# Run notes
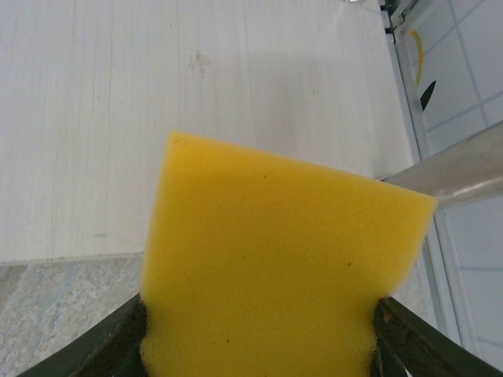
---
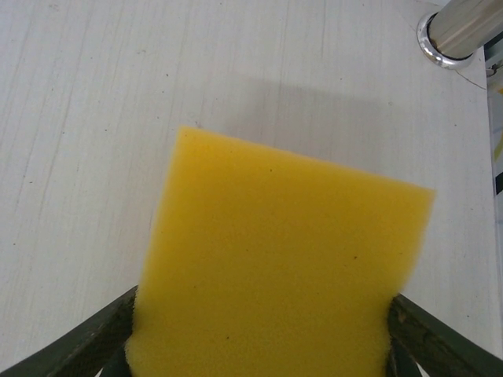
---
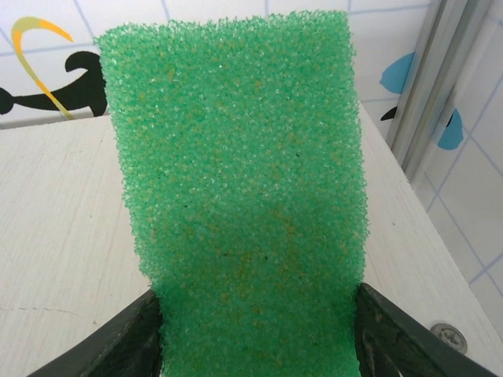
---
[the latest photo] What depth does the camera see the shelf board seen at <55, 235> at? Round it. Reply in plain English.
The shelf board seen at <55, 235> sits 16 centimeters from the camera.
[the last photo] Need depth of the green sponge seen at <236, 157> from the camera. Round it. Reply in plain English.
The image puts the green sponge seen at <236, 157> at a depth of 8 centimeters.
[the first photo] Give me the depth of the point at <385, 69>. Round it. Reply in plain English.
The image puts the point at <385, 69> at a depth of 21 centimeters.
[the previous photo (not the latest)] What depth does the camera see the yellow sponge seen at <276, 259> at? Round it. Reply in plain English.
Relative to the camera, the yellow sponge seen at <276, 259> sits at a depth of 8 centimeters.
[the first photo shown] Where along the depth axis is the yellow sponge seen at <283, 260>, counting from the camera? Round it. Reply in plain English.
Seen from the camera, the yellow sponge seen at <283, 260> lies at a depth of 8 centimeters.
